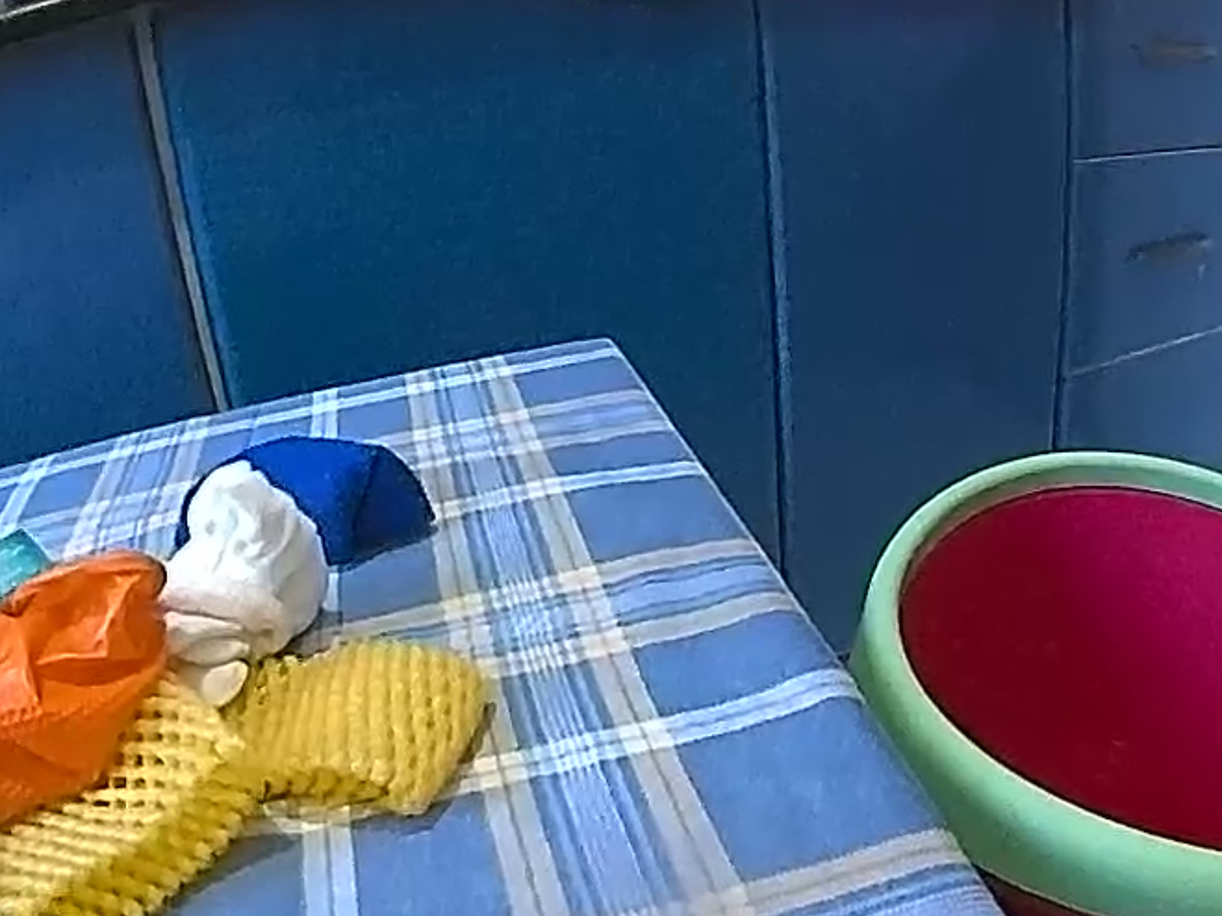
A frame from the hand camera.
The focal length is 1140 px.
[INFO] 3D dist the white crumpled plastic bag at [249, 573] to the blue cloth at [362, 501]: 0.077 meters
